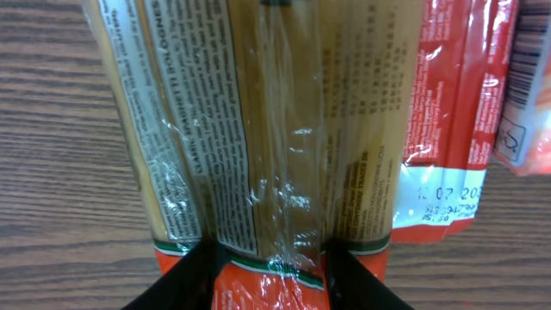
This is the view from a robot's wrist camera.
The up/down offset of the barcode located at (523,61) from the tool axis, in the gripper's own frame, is 0.06 metres up.
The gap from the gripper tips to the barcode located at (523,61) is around 0.09 metres.
